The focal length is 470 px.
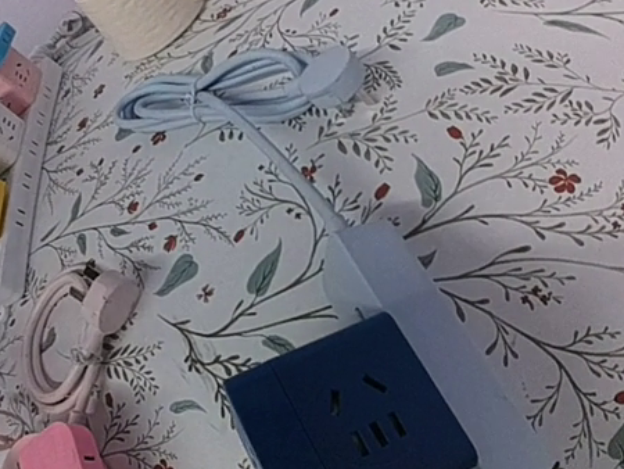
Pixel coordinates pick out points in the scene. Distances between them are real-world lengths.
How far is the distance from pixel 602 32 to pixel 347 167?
17.5 cm

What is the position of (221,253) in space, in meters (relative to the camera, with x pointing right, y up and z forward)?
(-0.052, -0.010, 0.267)

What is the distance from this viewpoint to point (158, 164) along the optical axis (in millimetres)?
326

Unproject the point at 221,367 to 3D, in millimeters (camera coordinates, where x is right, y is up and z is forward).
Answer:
(-48, -68, 236)

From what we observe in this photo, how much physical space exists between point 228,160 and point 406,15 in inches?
6.01

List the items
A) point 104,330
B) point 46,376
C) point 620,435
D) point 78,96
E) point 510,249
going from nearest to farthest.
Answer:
point 620,435 → point 510,249 → point 104,330 → point 46,376 → point 78,96

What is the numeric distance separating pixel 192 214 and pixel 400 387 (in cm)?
19.6

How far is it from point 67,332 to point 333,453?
252mm

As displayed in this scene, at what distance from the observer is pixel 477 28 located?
0.862ft

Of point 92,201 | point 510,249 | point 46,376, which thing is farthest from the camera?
point 92,201

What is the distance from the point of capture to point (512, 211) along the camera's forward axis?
20.7 cm

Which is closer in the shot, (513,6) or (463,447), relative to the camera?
(463,447)

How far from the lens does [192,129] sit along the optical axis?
326 millimetres

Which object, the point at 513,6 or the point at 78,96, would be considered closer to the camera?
the point at 513,6

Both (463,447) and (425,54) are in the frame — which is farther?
(425,54)

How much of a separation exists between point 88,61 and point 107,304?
350 mm

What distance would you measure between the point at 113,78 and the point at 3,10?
0.979 ft

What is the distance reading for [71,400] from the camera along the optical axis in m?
0.266

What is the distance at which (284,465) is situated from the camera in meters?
0.122

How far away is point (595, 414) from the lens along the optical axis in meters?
0.155

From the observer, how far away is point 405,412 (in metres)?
0.128

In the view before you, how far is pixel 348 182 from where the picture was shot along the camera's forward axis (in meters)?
0.251

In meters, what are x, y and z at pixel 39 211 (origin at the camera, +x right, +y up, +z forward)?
(-0.247, 0.024, 0.381)
